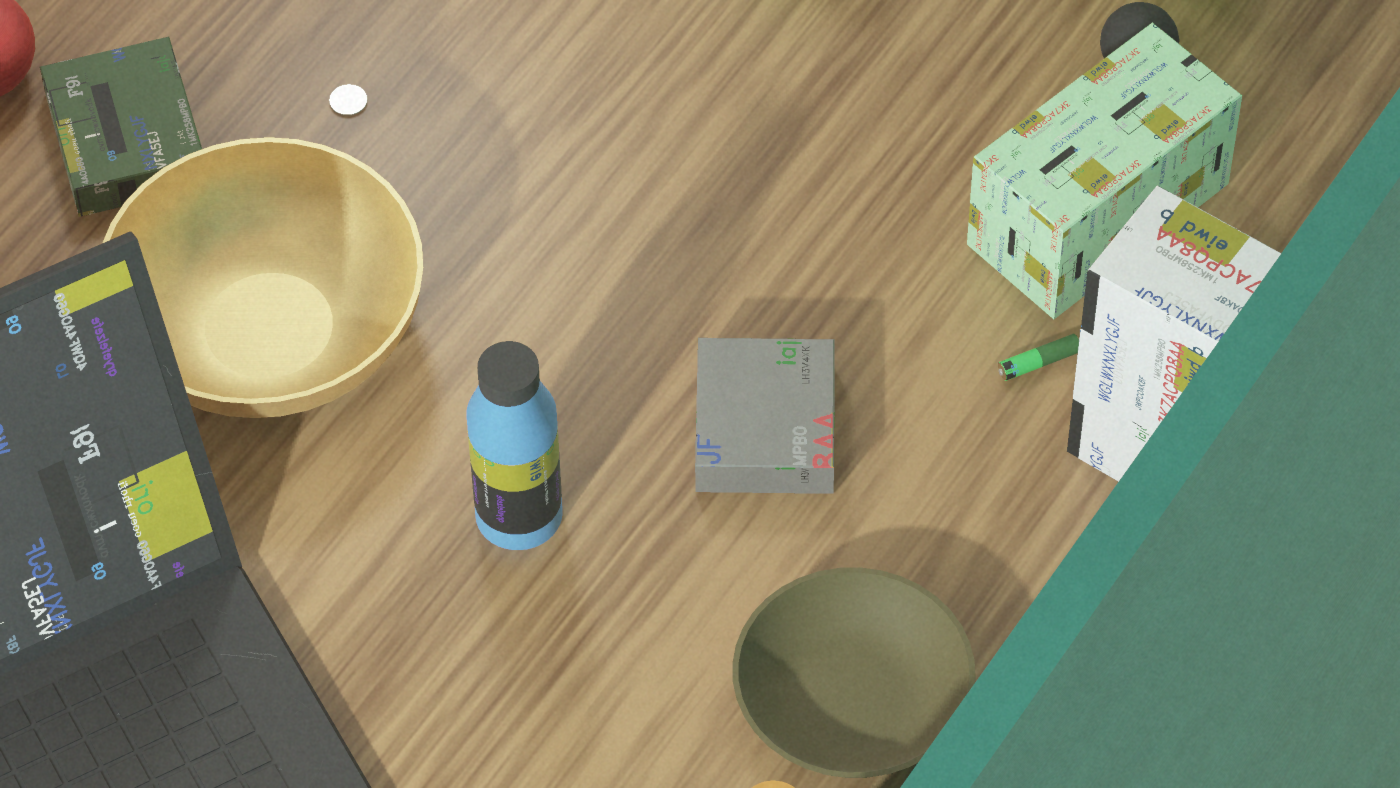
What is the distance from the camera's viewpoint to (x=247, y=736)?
2.20 m

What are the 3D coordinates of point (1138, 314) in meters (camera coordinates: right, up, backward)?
(0.213, 0.039, -2.165)

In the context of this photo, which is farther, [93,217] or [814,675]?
[93,217]

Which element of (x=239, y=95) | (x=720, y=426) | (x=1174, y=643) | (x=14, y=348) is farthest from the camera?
(x=239, y=95)

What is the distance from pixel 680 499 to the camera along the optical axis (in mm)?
2285

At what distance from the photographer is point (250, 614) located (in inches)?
87.98

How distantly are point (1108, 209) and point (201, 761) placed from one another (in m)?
0.54

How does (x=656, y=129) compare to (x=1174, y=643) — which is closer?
(x=1174, y=643)

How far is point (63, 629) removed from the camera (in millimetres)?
2220

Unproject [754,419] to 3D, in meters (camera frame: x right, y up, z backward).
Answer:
(0.028, -0.013, -2.281)

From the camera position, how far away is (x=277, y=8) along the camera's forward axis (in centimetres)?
246.6

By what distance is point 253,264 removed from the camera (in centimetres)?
236.3

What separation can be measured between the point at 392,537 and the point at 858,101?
36.9 centimetres

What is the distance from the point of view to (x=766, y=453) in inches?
89.36

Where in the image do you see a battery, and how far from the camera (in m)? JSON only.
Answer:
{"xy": [1039, 357], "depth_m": 2.321}

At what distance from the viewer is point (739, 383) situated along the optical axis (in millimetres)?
2294

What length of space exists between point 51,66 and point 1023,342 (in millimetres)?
546

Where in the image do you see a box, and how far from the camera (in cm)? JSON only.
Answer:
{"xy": [1099, 164], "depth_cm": 230.4}

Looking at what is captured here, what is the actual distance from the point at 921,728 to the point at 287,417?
1.231 ft
